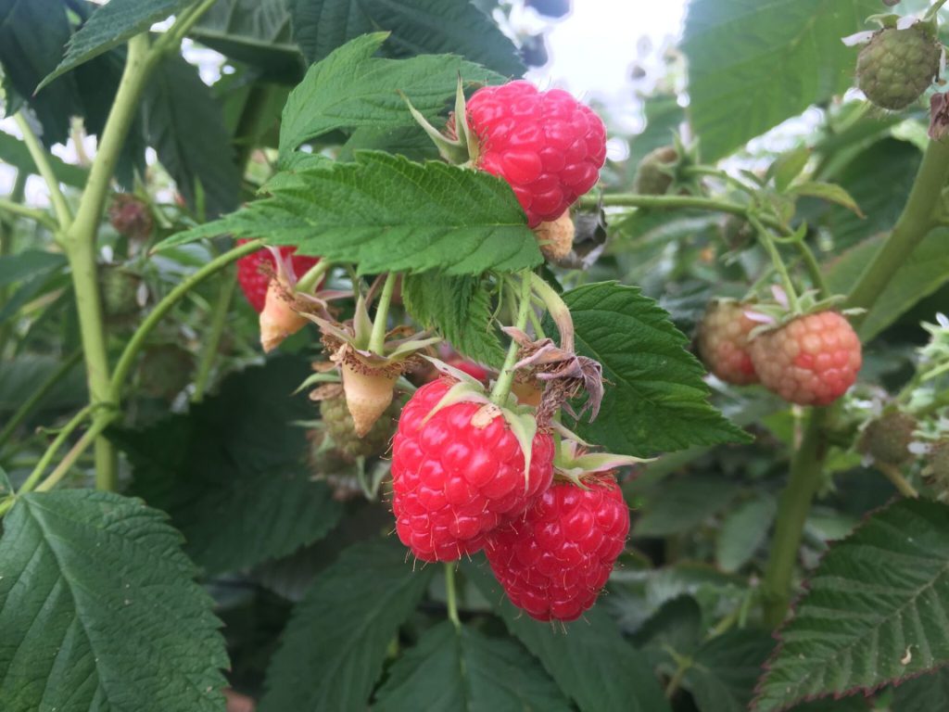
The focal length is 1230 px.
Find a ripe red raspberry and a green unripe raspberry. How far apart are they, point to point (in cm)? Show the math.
Ripe red raspberry: at (459, 475), depth ≈ 18.0 cm
Green unripe raspberry: at (898, 66), depth ≈ 22.0 cm
Offset in the image plane ≈ 10.4 cm
Depth offset = 22.0 - 18.0 = 4.0 cm
Straight-line distance = √(offset in the image plane² + depth offset²) = √(10.4² + 4.0²) = 11.1 cm
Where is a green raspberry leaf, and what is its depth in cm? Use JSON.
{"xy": [390, 216], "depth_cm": 18.1}
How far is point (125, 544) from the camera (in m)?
0.229
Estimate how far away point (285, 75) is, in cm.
30.3
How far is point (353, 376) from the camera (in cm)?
20.1
